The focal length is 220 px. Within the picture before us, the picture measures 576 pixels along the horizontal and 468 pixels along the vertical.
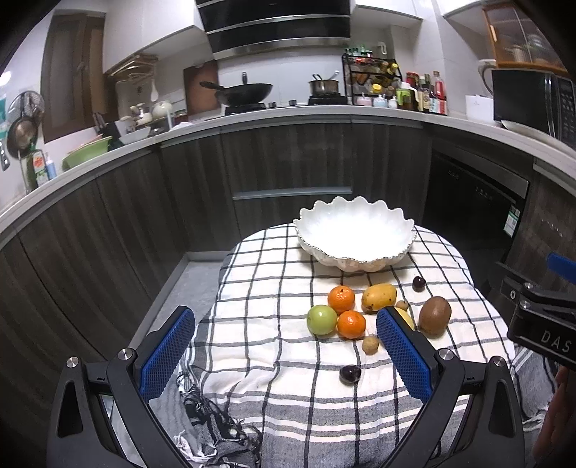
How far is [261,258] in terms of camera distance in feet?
1.713

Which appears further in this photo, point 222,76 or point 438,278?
point 222,76

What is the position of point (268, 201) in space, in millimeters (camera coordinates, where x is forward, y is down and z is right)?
(1085, -216, -83)

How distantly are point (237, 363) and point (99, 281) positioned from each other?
0.711 meters

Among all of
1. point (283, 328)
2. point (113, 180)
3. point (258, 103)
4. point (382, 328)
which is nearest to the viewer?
point (382, 328)

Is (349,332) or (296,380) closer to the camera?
(296,380)

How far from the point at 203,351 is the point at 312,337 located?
0.178 metres

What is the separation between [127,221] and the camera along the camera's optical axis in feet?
2.595

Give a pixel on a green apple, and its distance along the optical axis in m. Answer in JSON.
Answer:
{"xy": [322, 320], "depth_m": 0.312}

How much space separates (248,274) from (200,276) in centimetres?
88.1

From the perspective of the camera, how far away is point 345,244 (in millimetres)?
531

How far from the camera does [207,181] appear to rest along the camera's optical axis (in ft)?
3.422

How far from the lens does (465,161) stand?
1.893 feet

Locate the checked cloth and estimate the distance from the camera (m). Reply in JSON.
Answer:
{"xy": [273, 288], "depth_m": 0.434}

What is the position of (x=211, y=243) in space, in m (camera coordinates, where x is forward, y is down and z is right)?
(1.260, -0.006, -0.437)

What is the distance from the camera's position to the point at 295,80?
1180mm

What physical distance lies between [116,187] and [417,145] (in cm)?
136.8

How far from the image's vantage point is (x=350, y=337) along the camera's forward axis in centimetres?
30.5

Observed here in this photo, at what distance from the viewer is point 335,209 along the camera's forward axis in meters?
0.602
